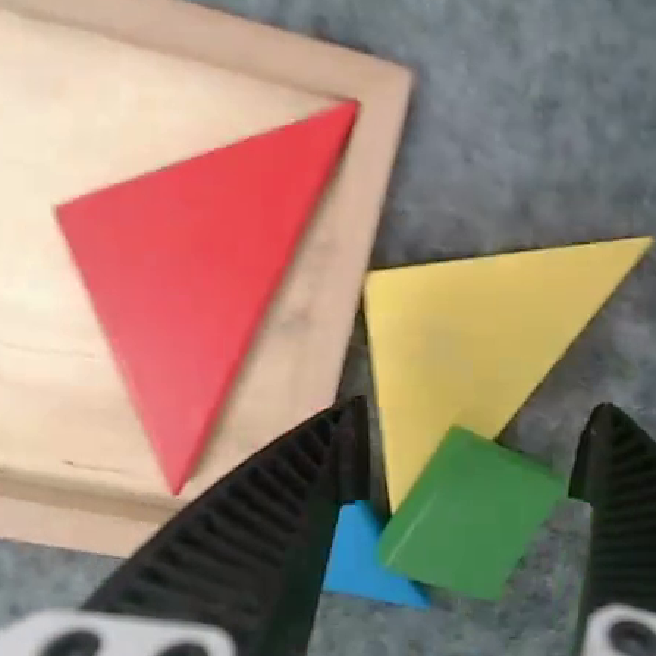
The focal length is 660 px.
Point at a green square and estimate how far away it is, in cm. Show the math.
Location: (463, 529)
Edge pixels: (428, 583), (513, 452)
Span in pixels = sqrt((513 - 428)^2 + (583 - 452)^2) = 156 px
Actual span: about 3.8 cm
Depth = focal length * actual span / span in pixels = 660 * 3.8 / 156 = 16.1 cm
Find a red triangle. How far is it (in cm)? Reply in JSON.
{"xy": [182, 247], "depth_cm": 15.3}
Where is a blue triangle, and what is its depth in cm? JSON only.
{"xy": [354, 570], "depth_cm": 16.6}
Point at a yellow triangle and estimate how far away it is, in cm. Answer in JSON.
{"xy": [468, 333], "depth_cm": 16.3}
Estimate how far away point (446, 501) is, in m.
0.160
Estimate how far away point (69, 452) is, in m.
0.158
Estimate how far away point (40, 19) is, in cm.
14.8
